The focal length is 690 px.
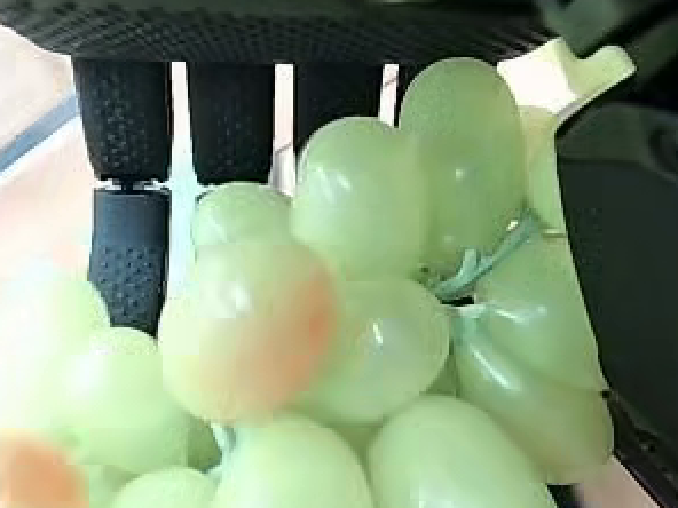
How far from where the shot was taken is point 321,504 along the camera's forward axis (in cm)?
7.3

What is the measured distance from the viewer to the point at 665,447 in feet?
0.277

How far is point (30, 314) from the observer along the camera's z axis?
0.320 feet

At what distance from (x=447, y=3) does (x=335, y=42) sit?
0.52 inches

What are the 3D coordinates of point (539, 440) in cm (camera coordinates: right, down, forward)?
(2.5, 2.4, 9.1)

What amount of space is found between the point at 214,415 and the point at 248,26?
0.043 meters

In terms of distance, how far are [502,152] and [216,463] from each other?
2.13 inches

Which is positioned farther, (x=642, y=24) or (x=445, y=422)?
(x=445, y=422)

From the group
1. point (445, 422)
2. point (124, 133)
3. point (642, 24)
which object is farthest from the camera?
point (124, 133)

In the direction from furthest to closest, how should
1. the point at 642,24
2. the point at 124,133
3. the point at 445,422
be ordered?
the point at 124,133 → the point at 445,422 → the point at 642,24

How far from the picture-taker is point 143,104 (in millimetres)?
111

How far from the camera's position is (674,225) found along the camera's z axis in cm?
6.5

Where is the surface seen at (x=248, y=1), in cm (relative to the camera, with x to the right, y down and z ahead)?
(-0.8, -2.4, 6.4)

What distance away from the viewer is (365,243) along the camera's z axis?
0.087m

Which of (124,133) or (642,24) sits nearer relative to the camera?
(642,24)

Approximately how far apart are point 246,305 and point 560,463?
0.155 feet

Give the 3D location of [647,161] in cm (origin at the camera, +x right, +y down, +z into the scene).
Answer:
(2.7, -0.8, 6.4)

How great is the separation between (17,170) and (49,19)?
25.4cm

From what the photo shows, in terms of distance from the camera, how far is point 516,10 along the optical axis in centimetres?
7.1

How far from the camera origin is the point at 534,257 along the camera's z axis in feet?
0.298

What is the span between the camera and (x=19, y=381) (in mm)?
89

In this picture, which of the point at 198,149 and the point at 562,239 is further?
the point at 198,149

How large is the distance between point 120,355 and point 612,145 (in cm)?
5.9
